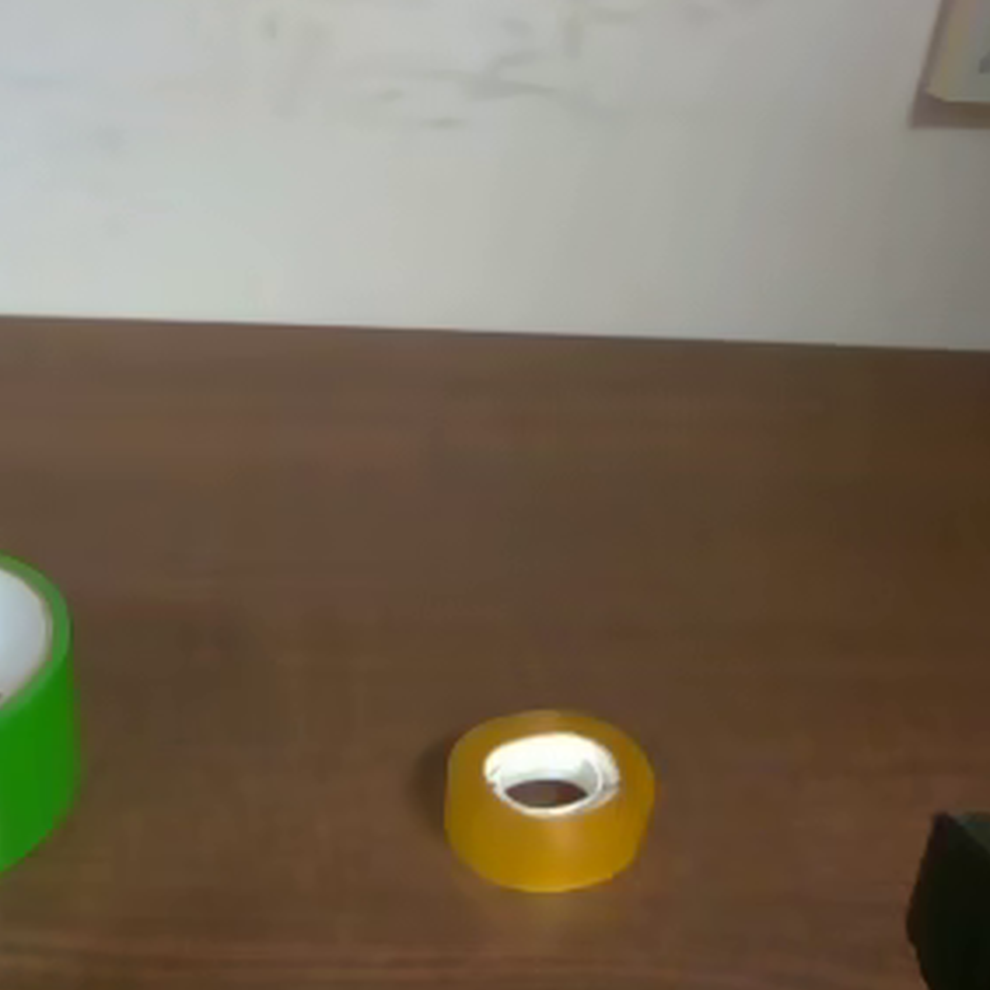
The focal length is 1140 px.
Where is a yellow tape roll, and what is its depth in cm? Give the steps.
Location: (547, 802)
Endpoints: (446, 801), (652, 801)
Span in pixels = 652 − 446 = 206 px
Real span ≈ 5.7 cm
Distance = focal length × real span ÷ span in pixels = 1140 × 5.7 ÷ 206 = 31.5 cm
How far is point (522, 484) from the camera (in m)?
0.490
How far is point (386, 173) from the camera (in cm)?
59.2
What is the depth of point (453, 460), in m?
0.504
